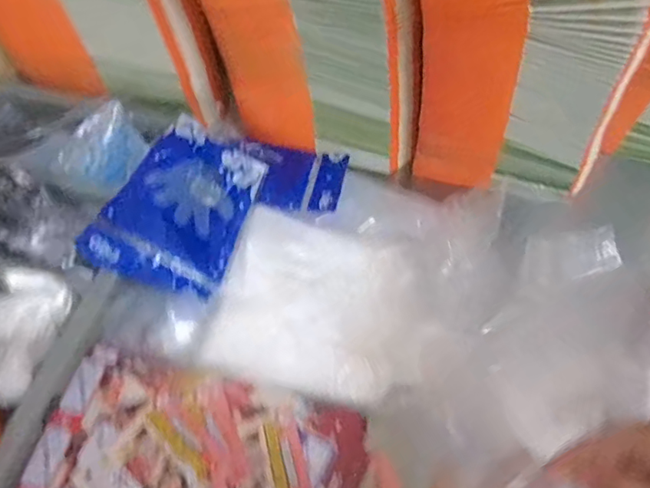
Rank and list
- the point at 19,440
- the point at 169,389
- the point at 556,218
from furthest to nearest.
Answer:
the point at 556,218, the point at 169,389, the point at 19,440

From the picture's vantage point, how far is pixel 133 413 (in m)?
0.56

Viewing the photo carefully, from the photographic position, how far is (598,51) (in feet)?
1.75

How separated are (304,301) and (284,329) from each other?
0.128ft

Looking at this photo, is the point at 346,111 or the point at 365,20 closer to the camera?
the point at 365,20

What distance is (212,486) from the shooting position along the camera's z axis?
0.52 metres

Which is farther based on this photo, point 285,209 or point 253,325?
point 285,209

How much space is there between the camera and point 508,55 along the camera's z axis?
56.6 centimetres

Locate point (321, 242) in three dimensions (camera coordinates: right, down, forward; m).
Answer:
(-0.003, -0.001, 0.660)

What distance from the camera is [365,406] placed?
1.873 ft

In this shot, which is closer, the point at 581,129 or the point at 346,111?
the point at 581,129

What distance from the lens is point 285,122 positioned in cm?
73.6

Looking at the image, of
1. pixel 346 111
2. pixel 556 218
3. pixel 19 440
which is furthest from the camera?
pixel 346 111

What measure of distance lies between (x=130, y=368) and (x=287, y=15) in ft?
1.40

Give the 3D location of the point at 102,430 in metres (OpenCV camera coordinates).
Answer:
(-0.218, 0.186, 0.550)

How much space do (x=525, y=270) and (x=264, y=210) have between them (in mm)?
325

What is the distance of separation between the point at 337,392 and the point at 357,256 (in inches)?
6.74

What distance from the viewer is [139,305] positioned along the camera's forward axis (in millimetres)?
650

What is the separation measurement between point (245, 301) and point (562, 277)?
378 millimetres

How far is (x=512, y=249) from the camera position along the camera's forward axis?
62.6 centimetres

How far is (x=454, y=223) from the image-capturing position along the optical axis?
0.66 meters

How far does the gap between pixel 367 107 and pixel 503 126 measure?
17.1 cm

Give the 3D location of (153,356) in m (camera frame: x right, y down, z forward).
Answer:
(-0.184, 0.123, 0.600)
